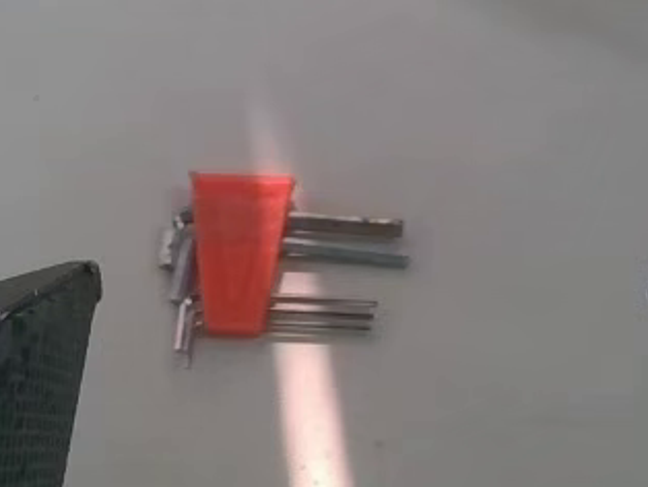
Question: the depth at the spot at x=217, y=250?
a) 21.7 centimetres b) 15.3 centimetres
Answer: a

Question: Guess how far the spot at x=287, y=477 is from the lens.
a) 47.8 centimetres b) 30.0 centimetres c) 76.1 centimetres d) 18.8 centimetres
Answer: d

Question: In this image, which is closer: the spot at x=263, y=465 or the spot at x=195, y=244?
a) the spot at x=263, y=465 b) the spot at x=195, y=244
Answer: a

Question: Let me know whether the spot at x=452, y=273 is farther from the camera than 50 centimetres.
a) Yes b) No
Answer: b

